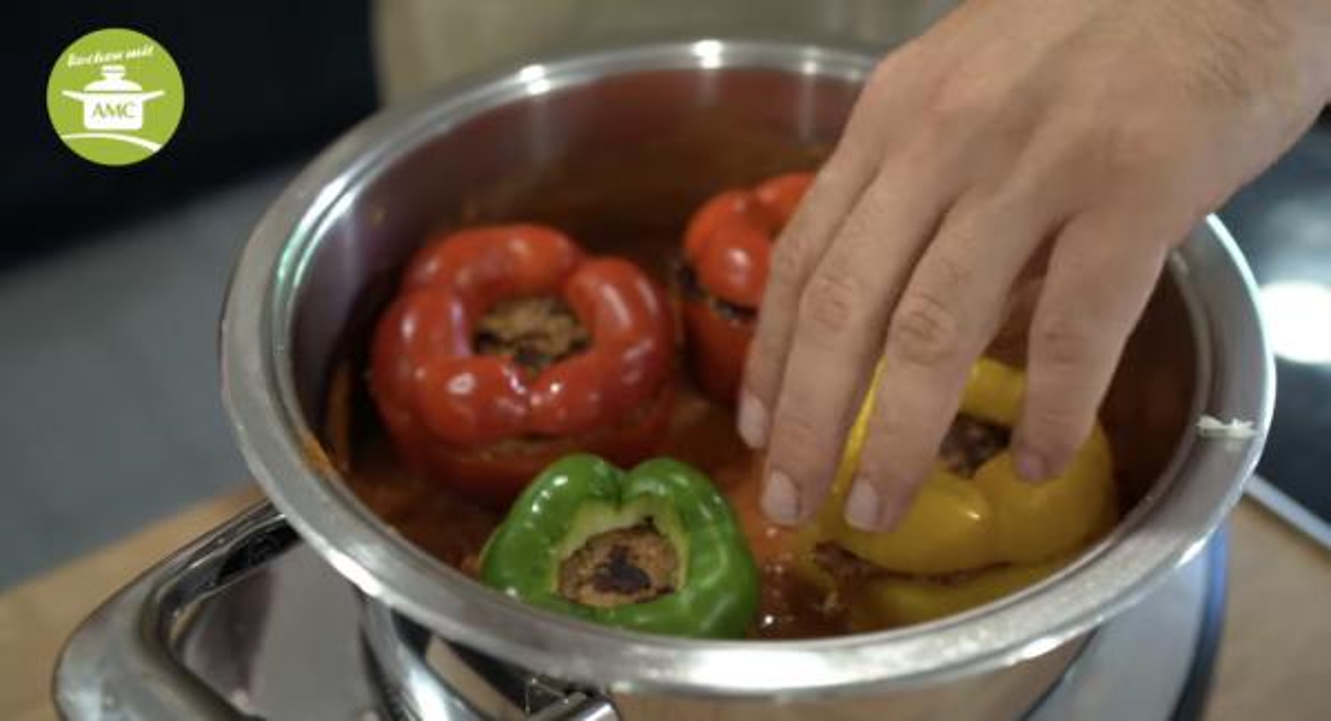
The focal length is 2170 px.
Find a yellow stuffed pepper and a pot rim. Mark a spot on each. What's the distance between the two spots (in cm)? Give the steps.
Yellow stuffed pepper: pixel (959, 522), depth ≈ 55.7 cm
Pot rim: pixel (708, 662), depth ≈ 45.7 cm
Difference across the image ≈ 7.0 cm
Depth difference = 55.7 - 45.7 = 10.0 cm
Total distance = √(difference across the image² + depth difference²) = √(7.0² + 10.0²) = 12.2 cm
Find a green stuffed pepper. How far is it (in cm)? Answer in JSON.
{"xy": [628, 549], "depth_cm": 56.8}
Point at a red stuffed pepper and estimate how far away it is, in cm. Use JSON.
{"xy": [520, 358], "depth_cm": 63.6}
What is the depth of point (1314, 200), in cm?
71.7
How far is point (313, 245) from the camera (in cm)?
58.5
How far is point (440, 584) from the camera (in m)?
0.471
